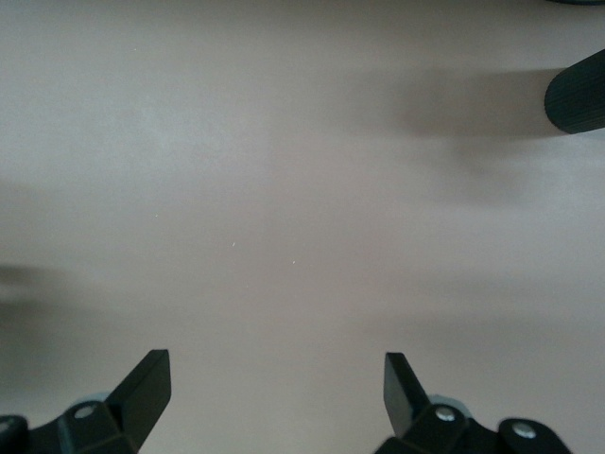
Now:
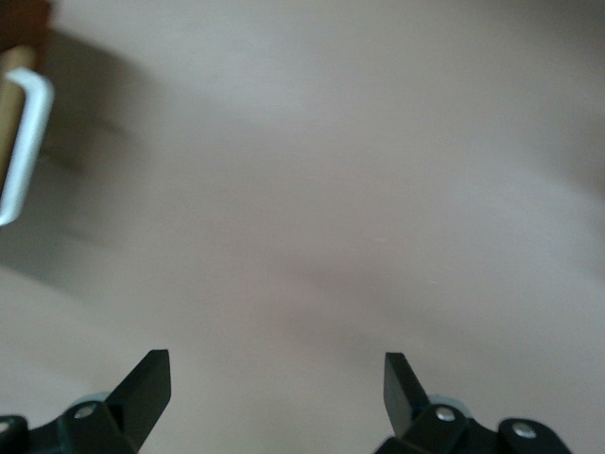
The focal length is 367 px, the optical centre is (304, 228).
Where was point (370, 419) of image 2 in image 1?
[301, 408]
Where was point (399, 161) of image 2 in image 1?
[222, 175]
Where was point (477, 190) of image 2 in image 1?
[297, 172]
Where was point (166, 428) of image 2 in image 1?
out of view
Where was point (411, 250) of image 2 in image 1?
[266, 244]
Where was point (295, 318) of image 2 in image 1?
[197, 340]
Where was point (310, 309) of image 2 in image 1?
[206, 327]
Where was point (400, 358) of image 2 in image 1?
on the gripper
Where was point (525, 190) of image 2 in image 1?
[336, 156]
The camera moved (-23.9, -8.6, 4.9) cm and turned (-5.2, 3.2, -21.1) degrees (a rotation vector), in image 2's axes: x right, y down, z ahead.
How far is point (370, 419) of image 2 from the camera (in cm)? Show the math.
Match in image 1: (301, 408)
Lens distortion: small
With the camera's turn undone = (301, 408) rotated by (5.2, -3.2, 21.1) degrees = (225, 354)
Parallax in x = 225 - 370 = -145 px
Pixels from centre = 225 - 304 = -79 px
Depth = (focal length * move right - pixels from centre * move ahead) / parallax = (367 * (-23.9) - (-79) * 4.9) / (-145) = (-8771.3 - (-387.1)) / (-145) = -8384.2 / (-145) = 57.8 cm
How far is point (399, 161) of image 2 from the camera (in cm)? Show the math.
Match in image 1: (222, 175)
Lens distortion: small
With the camera's turn undone = (222, 175) rotated by (5.2, -3.2, 21.1) degrees = (230, 109)
Parallax in x = 230 - 399 = -169 px
Pixels from centre = 230 - 304 = -74 px
Depth = (focal length * move right - pixels from centre * move ahead) / parallax = (367 * (-23.9) - (-74) * 4.9) / (-169) = (-8771.3 - (-362.6)) / (-169) = -8408.7 / (-169) = 49.8 cm
